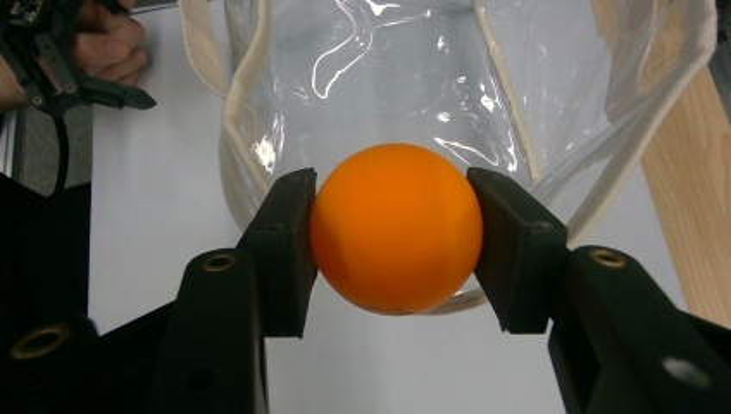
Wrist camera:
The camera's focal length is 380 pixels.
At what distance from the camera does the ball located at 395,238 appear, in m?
Roughly 0.083 meters.

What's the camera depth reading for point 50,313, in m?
Roughly 0.408 meters.

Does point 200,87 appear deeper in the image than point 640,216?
Yes.

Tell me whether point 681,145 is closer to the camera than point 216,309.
No.

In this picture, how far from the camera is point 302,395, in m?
Roughly 0.300 meters.

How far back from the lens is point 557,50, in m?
Roughly 0.343 meters.

